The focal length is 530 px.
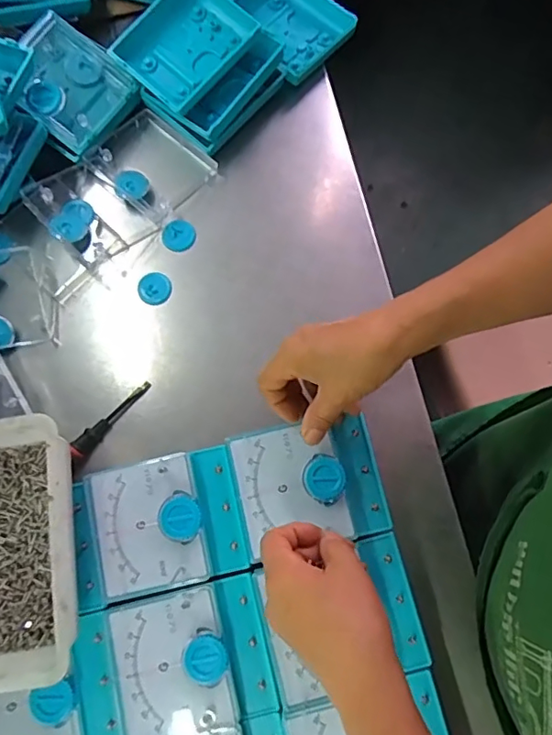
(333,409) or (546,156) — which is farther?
(546,156)

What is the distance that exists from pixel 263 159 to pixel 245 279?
126 mm

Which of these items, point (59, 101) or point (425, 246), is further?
point (425, 246)

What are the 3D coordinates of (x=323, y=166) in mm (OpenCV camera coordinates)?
(46, -198, 520)

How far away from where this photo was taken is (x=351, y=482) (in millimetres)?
423

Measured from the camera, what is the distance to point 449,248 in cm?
131.3

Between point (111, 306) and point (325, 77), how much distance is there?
1.038ft

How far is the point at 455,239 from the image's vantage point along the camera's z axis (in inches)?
51.71

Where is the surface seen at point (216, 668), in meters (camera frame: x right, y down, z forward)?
(-0.043, 0.219, 0.384)

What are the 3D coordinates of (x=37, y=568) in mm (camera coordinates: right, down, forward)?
(-175, 148, 387)

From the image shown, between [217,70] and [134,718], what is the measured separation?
0.547 meters

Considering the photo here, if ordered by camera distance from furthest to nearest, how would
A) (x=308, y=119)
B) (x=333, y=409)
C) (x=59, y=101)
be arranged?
1. (x=308, y=119)
2. (x=59, y=101)
3. (x=333, y=409)

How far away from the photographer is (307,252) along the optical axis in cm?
50.3

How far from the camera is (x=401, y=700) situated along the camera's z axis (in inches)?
10.84

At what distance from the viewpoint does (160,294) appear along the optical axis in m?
0.489

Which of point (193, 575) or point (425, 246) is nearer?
point (193, 575)

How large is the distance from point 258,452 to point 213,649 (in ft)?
0.479

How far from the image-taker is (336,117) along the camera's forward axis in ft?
1.744

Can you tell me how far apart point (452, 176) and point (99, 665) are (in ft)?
4.379

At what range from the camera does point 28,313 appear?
1.647 feet

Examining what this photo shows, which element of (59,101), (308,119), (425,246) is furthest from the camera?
(425,246)

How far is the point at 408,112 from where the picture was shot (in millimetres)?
1412
